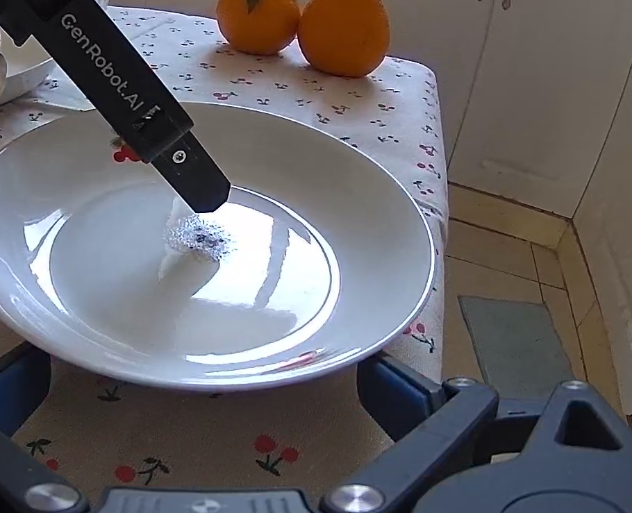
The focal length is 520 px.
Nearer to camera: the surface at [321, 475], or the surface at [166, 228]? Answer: Pretty sure it's the surface at [321, 475].
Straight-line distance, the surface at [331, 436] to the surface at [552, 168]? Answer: Estimated: 124.8cm.
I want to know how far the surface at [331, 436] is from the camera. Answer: 15.8cm or so.
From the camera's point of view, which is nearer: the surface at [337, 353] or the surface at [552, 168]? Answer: The surface at [337, 353], by the look of it.
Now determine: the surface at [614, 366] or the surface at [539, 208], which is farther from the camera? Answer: the surface at [539, 208]
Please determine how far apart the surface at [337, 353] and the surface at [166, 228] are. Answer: My estimate is 9.0cm.
